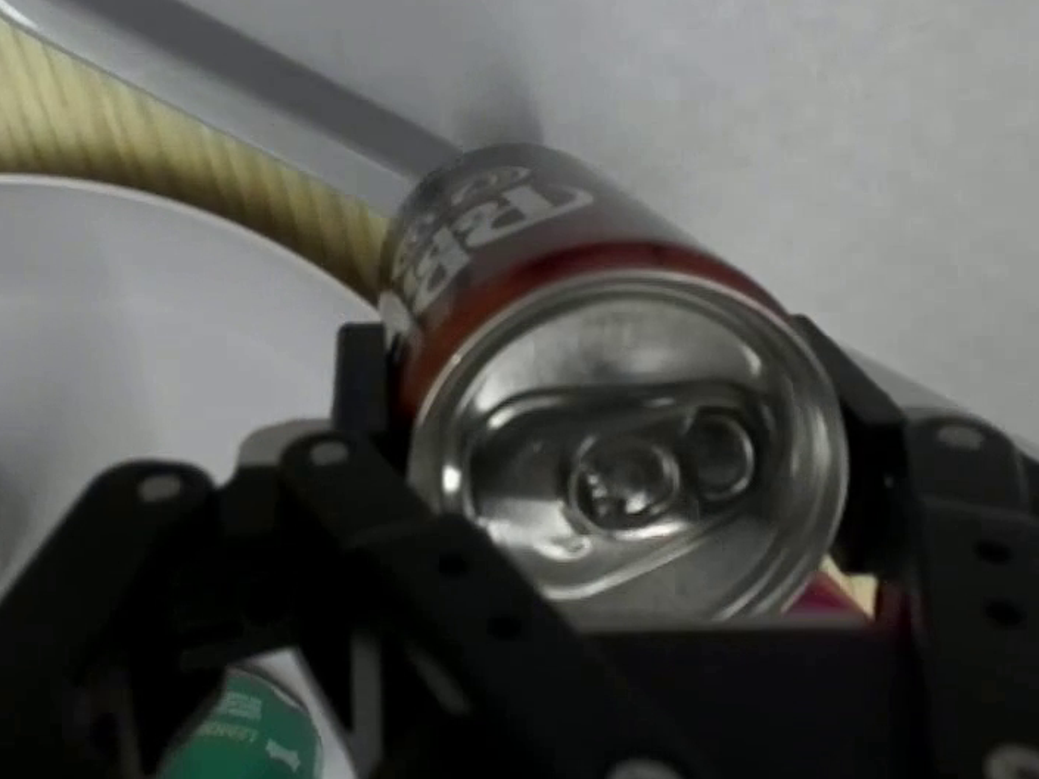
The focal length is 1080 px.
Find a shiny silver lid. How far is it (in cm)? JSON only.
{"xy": [627, 429], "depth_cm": 13.7}
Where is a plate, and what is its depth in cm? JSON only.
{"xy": [50, 318], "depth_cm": 27.5}
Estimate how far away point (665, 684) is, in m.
0.091
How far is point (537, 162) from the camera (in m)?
0.199
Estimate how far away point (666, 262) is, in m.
0.138
